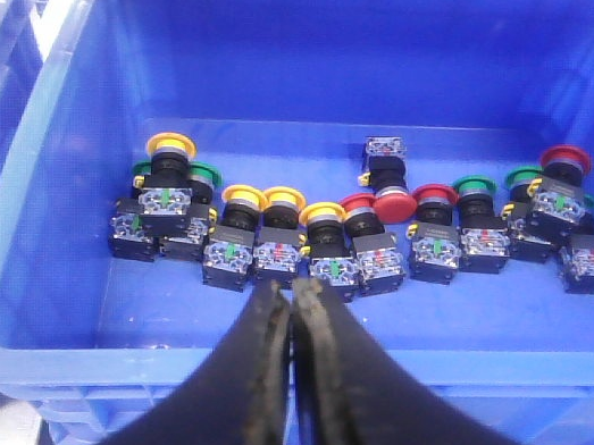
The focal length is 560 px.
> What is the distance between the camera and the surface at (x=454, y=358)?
0.245 metres
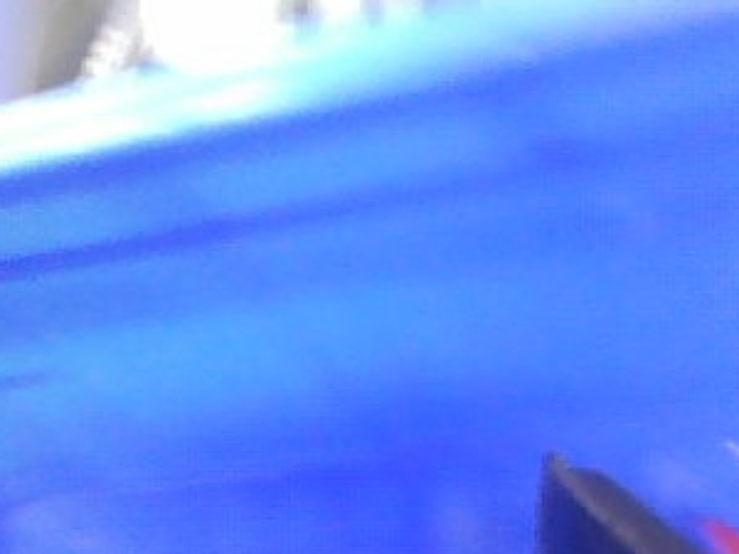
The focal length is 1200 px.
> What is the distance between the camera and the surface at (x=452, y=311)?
0.240 metres
